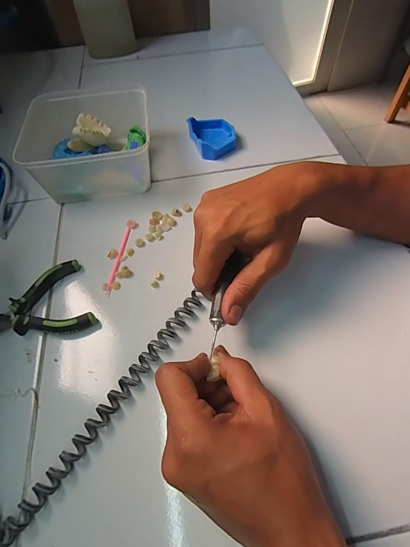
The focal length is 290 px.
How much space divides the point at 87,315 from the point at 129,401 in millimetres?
93

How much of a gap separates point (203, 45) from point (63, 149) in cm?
44.0

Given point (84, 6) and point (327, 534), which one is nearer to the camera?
point (327, 534)

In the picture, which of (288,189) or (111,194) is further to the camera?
(111,194)

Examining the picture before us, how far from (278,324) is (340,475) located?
0.418ft

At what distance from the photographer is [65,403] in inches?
10.12

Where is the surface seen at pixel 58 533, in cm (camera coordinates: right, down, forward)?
(-10.7, 19.0, 21.3)

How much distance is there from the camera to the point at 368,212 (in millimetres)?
287

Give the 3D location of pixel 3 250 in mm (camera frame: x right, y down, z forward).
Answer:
(-247, -29, 358)

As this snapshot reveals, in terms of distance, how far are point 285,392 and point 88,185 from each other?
342 millimetres

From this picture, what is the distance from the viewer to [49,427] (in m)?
0.247

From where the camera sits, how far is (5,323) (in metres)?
0.294

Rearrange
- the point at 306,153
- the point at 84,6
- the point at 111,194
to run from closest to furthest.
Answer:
the point at 111,194, the point at 84,6, the point at 306,153

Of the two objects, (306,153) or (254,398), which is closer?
(254,398)

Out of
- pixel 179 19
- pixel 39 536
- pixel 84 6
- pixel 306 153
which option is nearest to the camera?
pixel 39 536

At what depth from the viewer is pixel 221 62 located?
2.132ft

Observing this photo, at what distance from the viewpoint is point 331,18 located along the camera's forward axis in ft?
4.504

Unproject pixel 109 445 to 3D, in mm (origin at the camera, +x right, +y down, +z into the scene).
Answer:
(-79, 143, 243)

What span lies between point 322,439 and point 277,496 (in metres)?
0.089

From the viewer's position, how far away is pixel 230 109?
73.3cm

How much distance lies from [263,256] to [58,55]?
0.701 metres

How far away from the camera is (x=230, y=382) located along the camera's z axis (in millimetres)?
222

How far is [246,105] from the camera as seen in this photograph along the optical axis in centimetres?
72.1
